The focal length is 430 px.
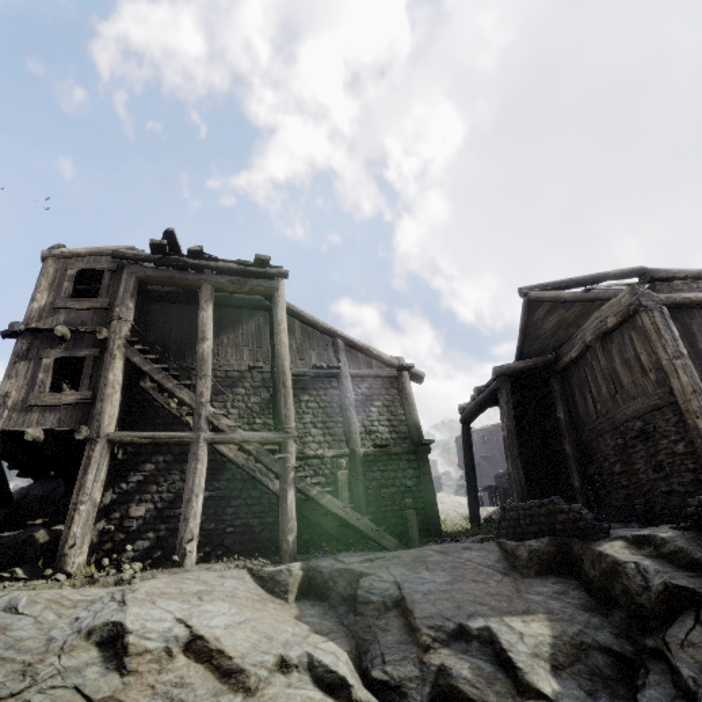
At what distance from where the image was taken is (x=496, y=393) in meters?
15.2

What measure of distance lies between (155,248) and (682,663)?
1420 cm

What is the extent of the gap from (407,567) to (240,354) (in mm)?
8831

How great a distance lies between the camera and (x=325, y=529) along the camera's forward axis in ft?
44.0

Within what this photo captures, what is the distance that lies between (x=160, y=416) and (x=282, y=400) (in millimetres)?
4063

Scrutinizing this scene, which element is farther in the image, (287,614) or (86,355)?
(86,355)

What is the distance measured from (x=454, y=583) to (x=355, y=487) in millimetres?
5847

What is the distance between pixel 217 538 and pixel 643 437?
38.5 ft

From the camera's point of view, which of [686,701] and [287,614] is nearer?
[686,701]

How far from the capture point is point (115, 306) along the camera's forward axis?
12.3 metres

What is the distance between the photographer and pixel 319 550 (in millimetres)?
12664

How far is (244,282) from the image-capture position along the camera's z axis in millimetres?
13900

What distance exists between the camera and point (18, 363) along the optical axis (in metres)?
11.0

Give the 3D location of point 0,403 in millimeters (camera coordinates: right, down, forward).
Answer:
(-8404, 1224, 10509)

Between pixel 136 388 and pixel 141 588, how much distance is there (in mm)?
7710

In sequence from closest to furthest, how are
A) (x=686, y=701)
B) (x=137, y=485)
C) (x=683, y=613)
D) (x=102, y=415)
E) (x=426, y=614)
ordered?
(x=686, y=701), (x=683, y=613), (x=426, y=614), (x=102, y=415), (x=137, y=485)

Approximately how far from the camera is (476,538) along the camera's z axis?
39.5ft

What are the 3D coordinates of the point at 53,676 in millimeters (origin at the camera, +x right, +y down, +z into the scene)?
(-3671, 3996, 5621)

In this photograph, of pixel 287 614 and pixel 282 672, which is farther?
pixel 287 614

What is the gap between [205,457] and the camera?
11339mm

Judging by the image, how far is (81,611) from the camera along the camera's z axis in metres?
6.82

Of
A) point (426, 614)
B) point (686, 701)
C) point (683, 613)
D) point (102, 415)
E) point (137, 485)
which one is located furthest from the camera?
point (137, 485)

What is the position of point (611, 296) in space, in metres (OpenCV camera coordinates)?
(7.42, -1.59, 12.26)
